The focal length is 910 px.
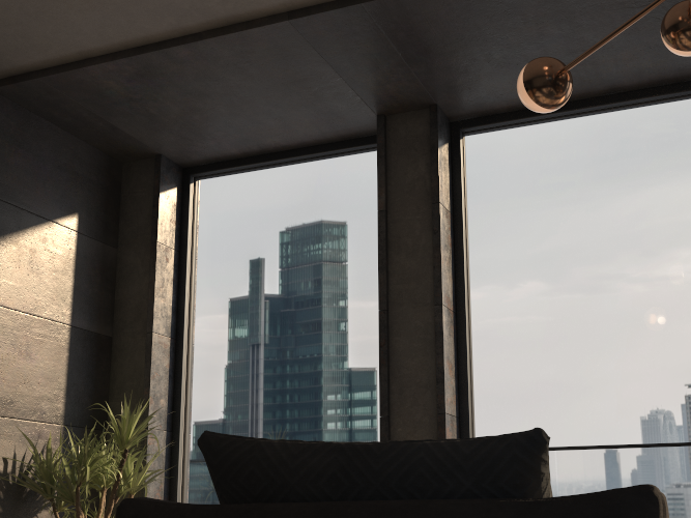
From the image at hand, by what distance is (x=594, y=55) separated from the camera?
482cm

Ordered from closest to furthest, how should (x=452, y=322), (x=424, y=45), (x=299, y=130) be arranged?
(x=424, y=45), (x=452, y=322), (x=299, y=130)

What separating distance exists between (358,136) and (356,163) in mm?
169

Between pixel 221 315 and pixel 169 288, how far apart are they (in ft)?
1.27

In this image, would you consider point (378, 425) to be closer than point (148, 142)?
Yes

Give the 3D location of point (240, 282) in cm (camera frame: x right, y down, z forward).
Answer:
(-68, 15, 597)

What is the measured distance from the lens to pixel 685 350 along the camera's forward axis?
15.6 feet

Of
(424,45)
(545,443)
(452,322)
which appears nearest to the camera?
(545,443)

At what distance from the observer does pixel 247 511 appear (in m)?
1.24

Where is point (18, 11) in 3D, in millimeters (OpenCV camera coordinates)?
(-1587, -1196, 4532)

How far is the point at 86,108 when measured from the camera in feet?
17.9

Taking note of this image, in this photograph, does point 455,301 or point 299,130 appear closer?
point 455,301

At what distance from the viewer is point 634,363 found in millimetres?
4842

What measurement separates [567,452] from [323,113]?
7.90 ft

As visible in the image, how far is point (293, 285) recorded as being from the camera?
5.80 metres

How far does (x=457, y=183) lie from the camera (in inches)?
216

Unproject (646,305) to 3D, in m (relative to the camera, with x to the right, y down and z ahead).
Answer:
(1.63, 0.25, 4.89)

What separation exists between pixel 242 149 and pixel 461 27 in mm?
1985

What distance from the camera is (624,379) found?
191 inches

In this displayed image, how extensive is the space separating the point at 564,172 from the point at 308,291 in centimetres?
172

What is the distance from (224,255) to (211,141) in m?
0.75

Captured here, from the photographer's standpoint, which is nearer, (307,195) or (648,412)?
(648,412)

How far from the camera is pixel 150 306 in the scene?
584 cm
